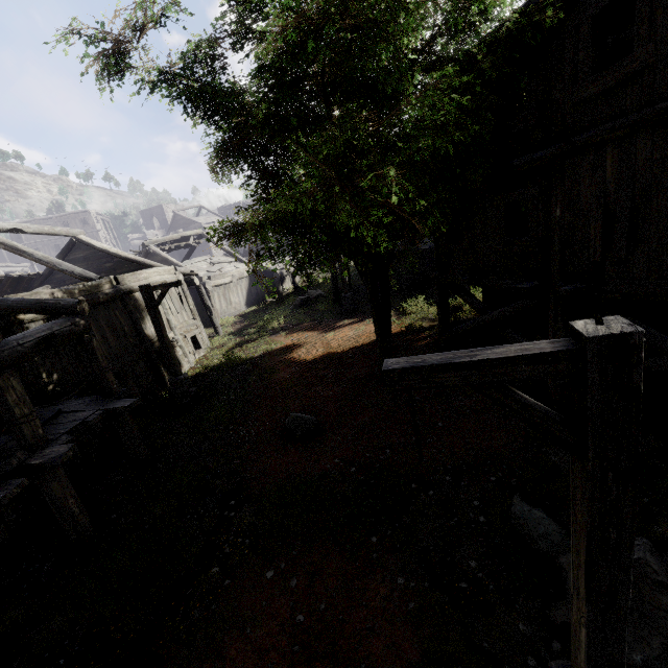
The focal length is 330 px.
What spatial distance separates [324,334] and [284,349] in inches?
89.4

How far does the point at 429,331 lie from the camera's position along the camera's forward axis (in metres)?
14.7

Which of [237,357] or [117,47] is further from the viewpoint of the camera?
[237,357]

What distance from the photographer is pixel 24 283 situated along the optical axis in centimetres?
1717

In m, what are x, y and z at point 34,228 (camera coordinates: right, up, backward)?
(-13.63, 4.83, -15.23)

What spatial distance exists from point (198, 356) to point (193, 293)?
25.2ft

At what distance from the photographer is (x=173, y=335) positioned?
16234 mm

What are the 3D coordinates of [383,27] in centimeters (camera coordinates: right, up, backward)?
(66, 408, -445)

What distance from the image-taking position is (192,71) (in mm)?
7707

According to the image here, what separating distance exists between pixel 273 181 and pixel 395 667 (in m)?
11.4

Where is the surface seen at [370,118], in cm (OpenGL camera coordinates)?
(56, 333, -516)

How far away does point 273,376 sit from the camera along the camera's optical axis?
45.4 feet

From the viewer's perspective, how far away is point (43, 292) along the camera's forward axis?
10203 mm

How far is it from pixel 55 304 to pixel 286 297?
1880 cm

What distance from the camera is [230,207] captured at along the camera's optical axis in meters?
76.9

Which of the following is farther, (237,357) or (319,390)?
(237,357)

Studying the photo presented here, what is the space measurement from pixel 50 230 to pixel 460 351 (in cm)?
2043

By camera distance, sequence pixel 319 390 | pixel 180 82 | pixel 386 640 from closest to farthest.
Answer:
pixel 386 640, pixel 180 82, pixel 319 390

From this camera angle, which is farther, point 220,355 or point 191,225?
point 191,225

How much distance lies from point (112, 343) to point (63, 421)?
4992mm

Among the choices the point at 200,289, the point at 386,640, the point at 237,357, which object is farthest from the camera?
the point at 200,289

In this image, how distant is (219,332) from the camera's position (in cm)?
2109

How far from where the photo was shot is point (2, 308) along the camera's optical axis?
849cm
